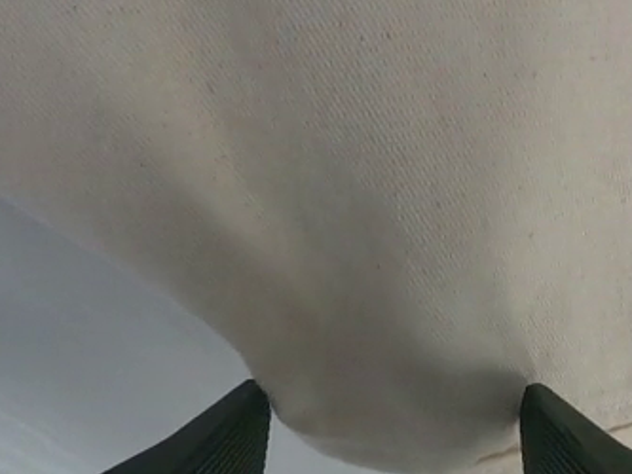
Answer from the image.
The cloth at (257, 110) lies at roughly 138 millimeters from the camera.
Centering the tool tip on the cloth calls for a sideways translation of 25 millimeters to the left.
